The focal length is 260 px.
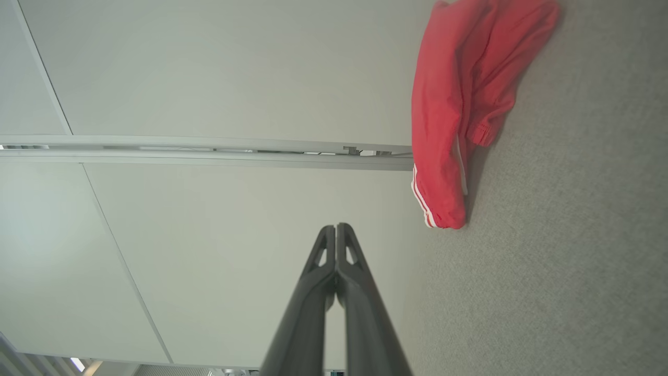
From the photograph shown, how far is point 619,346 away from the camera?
0.122 meters

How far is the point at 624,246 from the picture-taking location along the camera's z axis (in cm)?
11.9
